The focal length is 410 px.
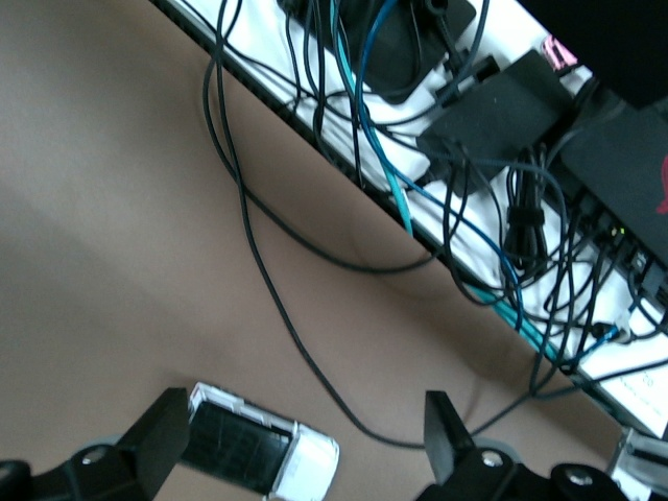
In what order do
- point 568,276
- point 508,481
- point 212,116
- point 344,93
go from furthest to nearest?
1. point 568,276
2. point 344,93
3. point 212,116
4. point 508,481

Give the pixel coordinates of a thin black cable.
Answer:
(282, 312)

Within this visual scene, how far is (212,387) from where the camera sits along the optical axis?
0.310m

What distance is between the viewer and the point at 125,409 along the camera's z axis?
0.952 ft

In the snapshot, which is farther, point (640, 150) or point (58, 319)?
point (640, 150)

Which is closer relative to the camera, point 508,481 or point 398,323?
point 508,481

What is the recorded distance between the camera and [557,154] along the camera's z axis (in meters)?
0.396

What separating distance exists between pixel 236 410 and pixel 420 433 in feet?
0.532

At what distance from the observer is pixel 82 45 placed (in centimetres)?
33.3

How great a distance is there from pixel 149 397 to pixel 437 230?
0.285 meters

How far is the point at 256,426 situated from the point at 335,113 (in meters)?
0.282

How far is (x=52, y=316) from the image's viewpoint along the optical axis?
28.7 centimetres

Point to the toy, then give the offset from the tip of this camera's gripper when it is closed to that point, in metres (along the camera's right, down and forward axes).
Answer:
(261, 448), offset (-0.047, 0.092, 0.147)

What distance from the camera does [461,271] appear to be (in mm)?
399

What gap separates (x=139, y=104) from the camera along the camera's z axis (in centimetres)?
33.8

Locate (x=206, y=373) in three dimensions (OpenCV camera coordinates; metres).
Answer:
(-0.101, 0.094, 0.311)

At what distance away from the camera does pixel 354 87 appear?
0.368m

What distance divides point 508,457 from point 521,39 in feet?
1.515

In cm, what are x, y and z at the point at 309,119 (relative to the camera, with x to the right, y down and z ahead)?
(-2.6, -12.4, 37.9)
